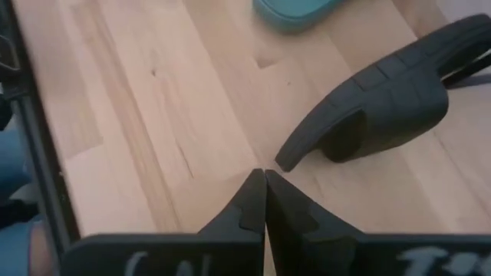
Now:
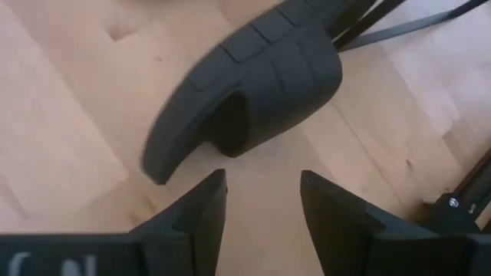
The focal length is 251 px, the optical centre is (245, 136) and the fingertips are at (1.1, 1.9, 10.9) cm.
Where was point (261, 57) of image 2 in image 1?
[382, 88]
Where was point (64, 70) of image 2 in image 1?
[226, 86]
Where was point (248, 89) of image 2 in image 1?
[369, 110]
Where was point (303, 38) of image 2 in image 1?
[414, 76]
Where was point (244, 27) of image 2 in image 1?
[369, 66]
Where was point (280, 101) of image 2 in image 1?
[391, 122]
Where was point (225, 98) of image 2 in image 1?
[351, 114]
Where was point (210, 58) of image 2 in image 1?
[344, 85]
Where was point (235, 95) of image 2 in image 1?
[359, 113]
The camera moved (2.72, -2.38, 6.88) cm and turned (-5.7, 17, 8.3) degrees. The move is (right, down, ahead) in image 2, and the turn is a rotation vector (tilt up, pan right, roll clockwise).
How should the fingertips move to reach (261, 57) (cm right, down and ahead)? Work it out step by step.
In image 1: (382, 88)
Lens distortion: small
Without the rotation = (382, 88) rotated by (5.7, -17, -8.3) degrees = (290, 55)
Parallax in x = 290 - 261 = 29 px
Pixels from centre = 290 - 245 = 45 px
Depth = (focal length * move right - pixels from centre * move ahead) / parallax = (251 * 2.72 - 45 * 6.88) / 29 = (682.72 - 309.6) / 29 = 373.12 / 29 = 12.9 cm
Right of the camera = (x - centre x) * depth / focal length = (261 - 245) * 12.9 / 251 = 0.8 cm
Down from the camera = (y - centre y) * depth / focal length = (57 - 136) * 12.9 / 251 = -4.1 cm
From the fingertips = (right, down, depth) - fingertips = (0.8, -4.1, 12.9) - (1.1, 1.9, 10.9) = (-0.3, -6.0, 2.0) cm
Between the fingers? no
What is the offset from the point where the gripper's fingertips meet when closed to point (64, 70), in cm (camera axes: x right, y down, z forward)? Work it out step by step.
In image 1: (226, 86)
Lens distortion: small
Without the rotation = (226, 86) rotated by (5.7, -17, -8.3) degrees = (136, 64)
Parallax in x = 136 - 64 = 72 px
Pixels from centre = 136 - 245 = -109 px
Depth = (focal length * move right - pixels from centre * move ahead) / parallax = (251 * 2.72 - (-109) * 6.88) / 72 = (682.72 - (-749.92)) / 72 = 1432.64 / 72 = 19.9 cm
Right of the camera: about -14.5 cm
Down from the camera: about -5.3 cm
From the fingertips = (right, down, depth) - fingertips = (-14.5, -5.3, 19.9) - (1.1, 1.9, 10.9) = (-15.6, -7.2, 9.0) cm
Between the fingers? no
